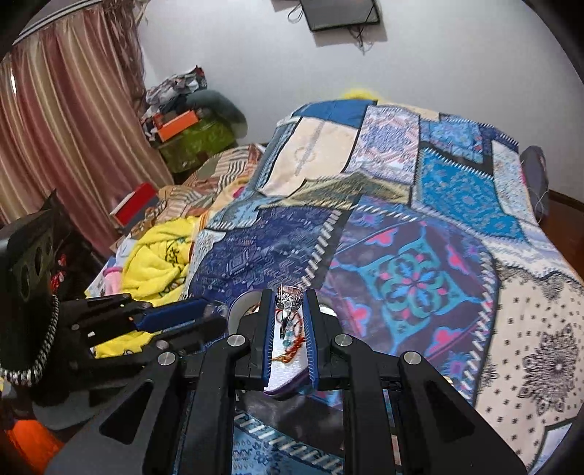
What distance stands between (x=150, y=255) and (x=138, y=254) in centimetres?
4.4

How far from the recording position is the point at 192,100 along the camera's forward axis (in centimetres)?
122.7

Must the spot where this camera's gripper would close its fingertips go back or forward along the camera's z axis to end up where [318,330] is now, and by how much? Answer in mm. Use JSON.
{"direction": "back", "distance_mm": 44}

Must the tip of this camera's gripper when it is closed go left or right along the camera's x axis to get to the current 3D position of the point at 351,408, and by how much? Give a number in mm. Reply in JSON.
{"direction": "right", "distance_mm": 17}

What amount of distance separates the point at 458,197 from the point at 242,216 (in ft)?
1.448

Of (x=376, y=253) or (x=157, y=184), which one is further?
(x=157, y=184)

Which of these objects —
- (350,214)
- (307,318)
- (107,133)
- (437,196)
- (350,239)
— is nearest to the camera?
(307,318)

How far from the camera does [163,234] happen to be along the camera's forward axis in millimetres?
487

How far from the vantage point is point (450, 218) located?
288 mm

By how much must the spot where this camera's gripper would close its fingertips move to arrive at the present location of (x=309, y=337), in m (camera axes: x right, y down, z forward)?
(0.009, 0.002, -0.044)

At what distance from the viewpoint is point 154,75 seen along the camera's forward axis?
1.421m

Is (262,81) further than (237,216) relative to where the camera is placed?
Yes

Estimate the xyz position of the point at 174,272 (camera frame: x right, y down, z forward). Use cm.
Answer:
(-23.9, 6.6, 44.7)

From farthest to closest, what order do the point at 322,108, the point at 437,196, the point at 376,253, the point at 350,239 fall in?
the point at 322,108, the point at 437,196, the point at 350,239, the point at 376,253

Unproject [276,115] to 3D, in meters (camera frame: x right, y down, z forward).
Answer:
(-0.055, -0.890, 1.420)

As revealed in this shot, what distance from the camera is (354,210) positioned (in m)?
0.277

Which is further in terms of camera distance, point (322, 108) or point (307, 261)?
point (322, 108)

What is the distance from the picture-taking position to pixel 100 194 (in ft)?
4.139

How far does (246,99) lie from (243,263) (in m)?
1.568

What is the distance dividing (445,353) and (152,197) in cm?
132.0

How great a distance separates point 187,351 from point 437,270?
233 mm

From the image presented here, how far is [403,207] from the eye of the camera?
0.278m

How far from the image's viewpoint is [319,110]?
0.599 m

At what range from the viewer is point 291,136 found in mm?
559

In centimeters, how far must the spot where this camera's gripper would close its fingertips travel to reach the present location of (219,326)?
5.1

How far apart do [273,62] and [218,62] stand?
455mm

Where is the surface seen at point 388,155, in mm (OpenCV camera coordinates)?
(249, -206, 470)
